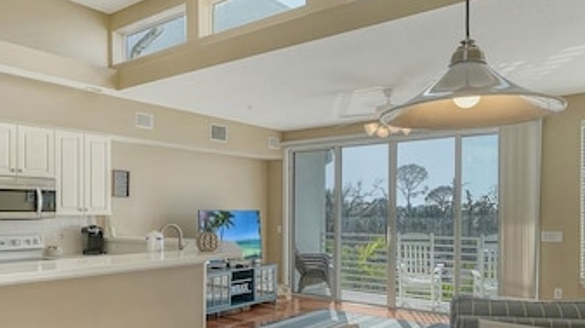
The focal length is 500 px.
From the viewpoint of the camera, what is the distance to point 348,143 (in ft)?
24.0

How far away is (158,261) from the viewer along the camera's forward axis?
3037 mm

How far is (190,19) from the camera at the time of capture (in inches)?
179

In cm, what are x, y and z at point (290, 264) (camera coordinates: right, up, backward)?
(-4, -158, -761)

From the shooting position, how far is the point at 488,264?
6.05 meters

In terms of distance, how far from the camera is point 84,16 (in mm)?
4974

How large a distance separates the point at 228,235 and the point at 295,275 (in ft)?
5.04

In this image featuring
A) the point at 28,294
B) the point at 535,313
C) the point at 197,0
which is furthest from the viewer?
the point at 197,0

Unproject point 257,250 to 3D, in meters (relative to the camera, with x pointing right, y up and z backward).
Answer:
(-0.52, -1.27, -7.09)

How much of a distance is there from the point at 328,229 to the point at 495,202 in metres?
2.36

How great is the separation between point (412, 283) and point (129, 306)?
4.52 meters

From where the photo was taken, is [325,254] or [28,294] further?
[325,254]

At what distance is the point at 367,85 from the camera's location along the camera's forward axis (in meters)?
5.05

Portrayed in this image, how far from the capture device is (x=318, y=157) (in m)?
7.66

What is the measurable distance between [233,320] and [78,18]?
3732 millimetres

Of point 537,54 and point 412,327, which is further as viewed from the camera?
point 412,327

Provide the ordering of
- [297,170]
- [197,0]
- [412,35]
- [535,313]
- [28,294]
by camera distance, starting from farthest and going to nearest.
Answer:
[297,170]
[197,0]
[412,35]
[535,313]
[28,294]

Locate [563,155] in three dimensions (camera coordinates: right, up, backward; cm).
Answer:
(289, 6, -560)

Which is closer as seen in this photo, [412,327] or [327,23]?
[327,23]

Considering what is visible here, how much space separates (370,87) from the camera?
512 cm

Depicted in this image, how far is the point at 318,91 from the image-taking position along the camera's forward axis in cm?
522

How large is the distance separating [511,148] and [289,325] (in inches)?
126

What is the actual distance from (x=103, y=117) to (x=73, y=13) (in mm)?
1031
